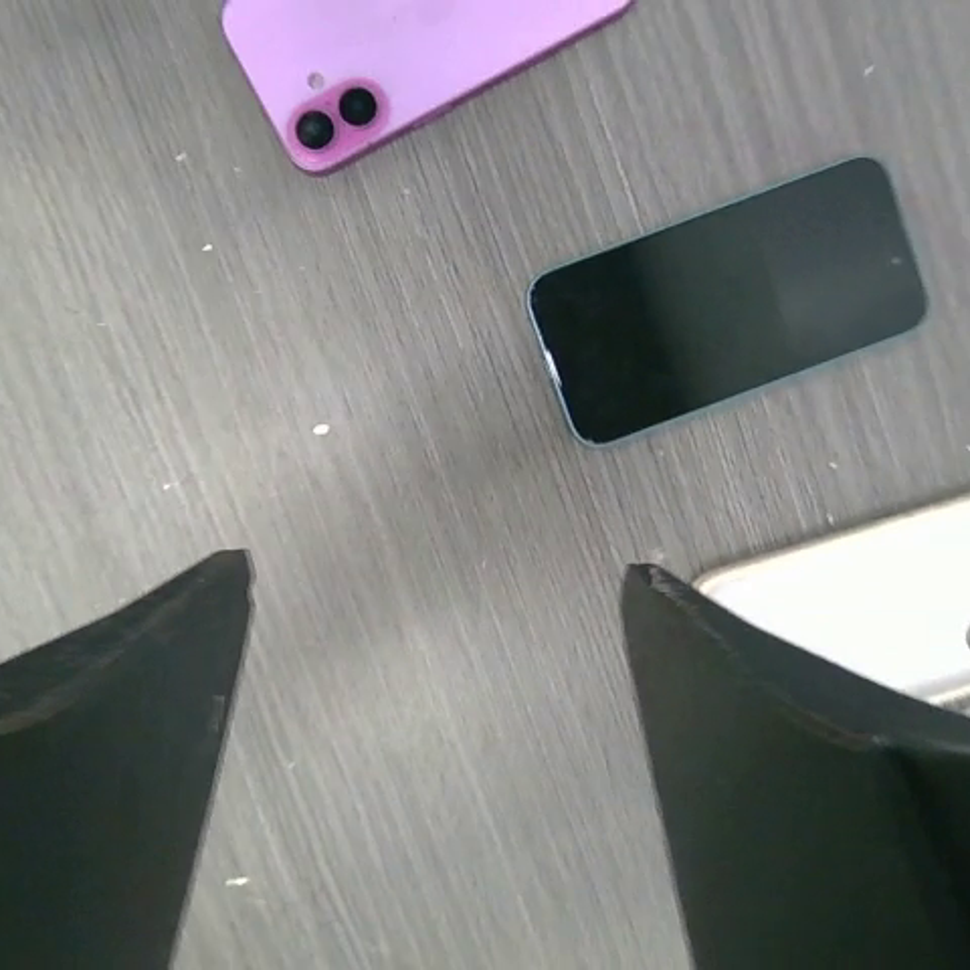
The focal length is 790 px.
From one end to the other, the dark phone at (x=764, y=287) is roughly 6 inches.
The distance between the lens and the glossy purple phone at (x=348, y=75) is 11 inches.
The dark phone at (x=764, y=287) has a depth from the camera of 12 inches.
The dark phone at (x=764, y=287) has a width of 3 inches.
